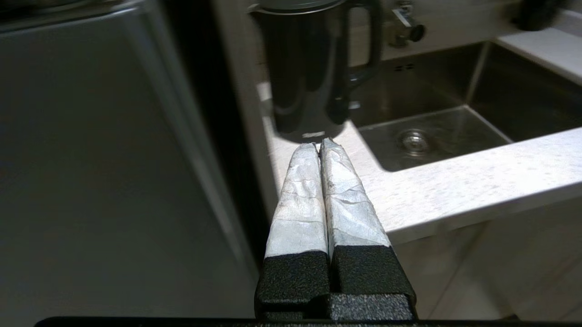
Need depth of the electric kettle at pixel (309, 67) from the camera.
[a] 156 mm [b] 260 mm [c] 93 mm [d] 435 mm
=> d
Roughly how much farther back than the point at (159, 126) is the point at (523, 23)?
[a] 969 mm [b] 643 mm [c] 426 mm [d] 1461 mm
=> b
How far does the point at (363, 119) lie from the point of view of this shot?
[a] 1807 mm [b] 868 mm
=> b
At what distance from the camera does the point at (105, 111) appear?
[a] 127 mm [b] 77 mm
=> a
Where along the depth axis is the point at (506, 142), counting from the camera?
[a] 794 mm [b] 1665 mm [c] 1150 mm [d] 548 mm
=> a
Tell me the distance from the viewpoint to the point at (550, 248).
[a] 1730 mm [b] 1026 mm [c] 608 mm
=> c
